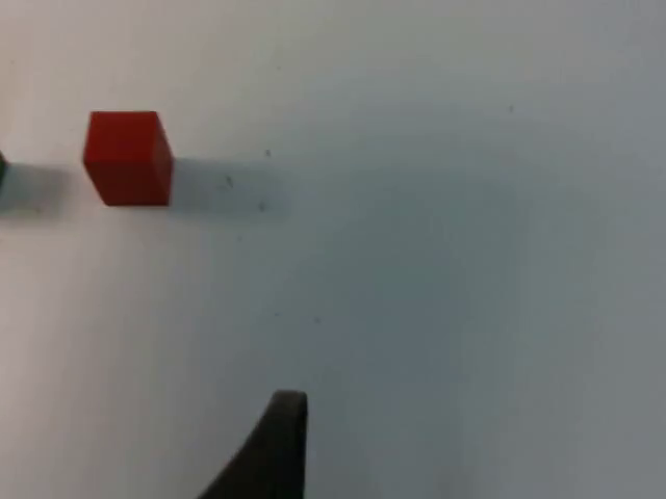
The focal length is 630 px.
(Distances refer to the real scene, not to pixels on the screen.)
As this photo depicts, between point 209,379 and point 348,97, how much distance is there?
0.912 feet

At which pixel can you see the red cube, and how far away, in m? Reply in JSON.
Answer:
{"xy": [128, 156], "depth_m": 0.453}

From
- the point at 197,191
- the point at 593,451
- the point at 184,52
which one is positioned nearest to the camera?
the point at 593,451

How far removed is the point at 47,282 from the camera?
45.8cm

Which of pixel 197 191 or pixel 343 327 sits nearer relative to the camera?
pixel 343 327

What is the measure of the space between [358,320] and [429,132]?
187 mm

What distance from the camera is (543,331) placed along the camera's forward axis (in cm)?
43.6

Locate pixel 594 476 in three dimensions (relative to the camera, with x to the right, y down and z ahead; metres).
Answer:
(0.158, 0.126, 0.385)

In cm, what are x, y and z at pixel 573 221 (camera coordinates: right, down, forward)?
(18.3, -3.5, 48.3)

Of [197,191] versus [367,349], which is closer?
[367,349]

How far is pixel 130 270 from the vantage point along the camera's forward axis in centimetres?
46.3

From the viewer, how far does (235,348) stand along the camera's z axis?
1.409ft

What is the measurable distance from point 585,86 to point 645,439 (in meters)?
0.31

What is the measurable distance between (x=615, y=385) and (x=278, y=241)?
25.1 centimetres

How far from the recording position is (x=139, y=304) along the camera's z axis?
448 millimetres

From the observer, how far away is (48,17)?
0.61m

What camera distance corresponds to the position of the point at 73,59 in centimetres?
57.9

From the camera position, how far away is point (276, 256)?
18.43 inches
